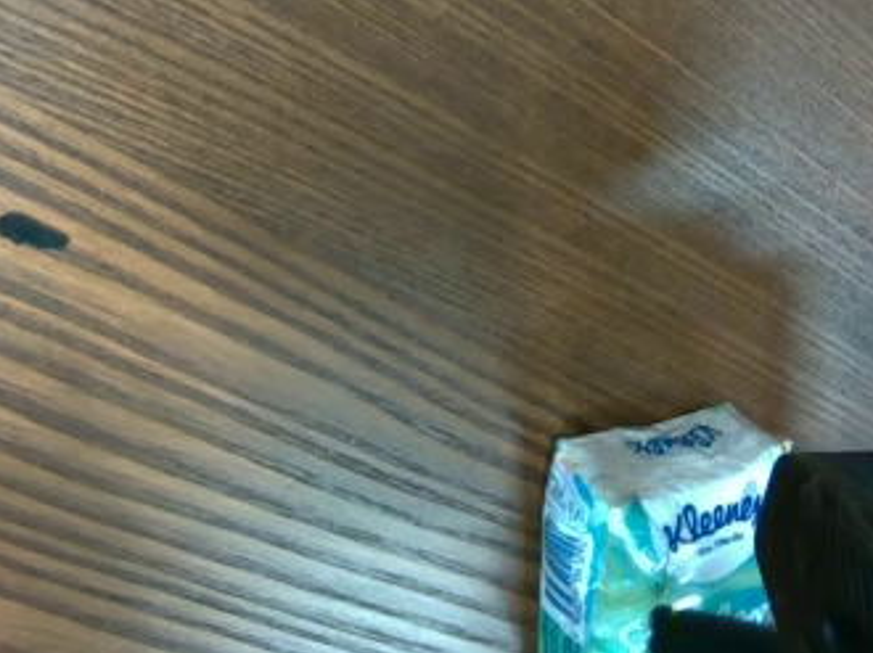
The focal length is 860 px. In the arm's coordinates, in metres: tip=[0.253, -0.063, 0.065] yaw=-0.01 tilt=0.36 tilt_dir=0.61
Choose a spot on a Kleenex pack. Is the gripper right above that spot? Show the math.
Kleenex pack: at (654, 490)
Where the gripper would land: (210, 275)
Offset right in the image ≈ 0.092 m
Offset up in the image ≈ -0.050 m
Image right, in the arm's axes = (cos(yaw), sin(yaw)) = (cos(-0.01), sin(-0.01)) = (1.000, -0.010)
Image up, in the arm's axes = (-sin(yaw), cos(yaw)) = (0.010, 1.000)
Move = offset right × image right + offset up × image up = 0.092 × (1.000, -0.010) + (-0.050) × (0.010, 1.000) = (0.091, -0.051) m
Goal = tip + move = (0.253, -0.063) + (0.091, -0.051) = (0.344, -0.114) m
Length of the move = √(0.091² + (-0.051)²) = 0.104 m
Lined up (within 0.02 m)? 0.104 ≥ 0.02, so no
